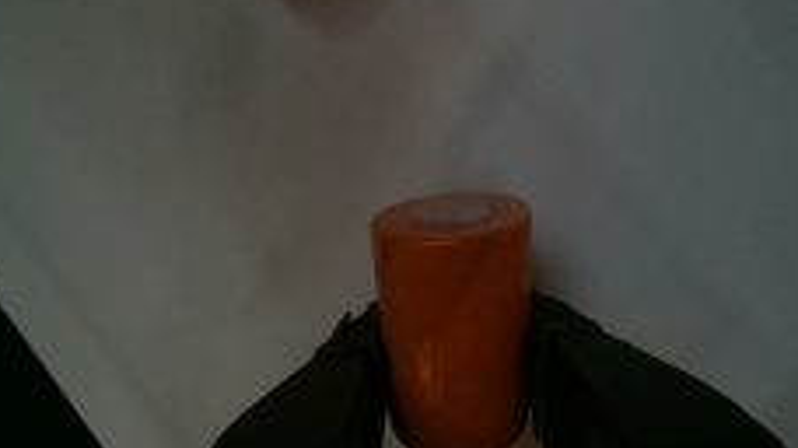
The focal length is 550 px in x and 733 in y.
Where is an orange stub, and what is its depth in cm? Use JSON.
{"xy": [453, 271], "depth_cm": 10.1}
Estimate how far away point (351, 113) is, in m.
0.162
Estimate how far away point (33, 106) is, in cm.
19.9
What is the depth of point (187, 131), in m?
0.180
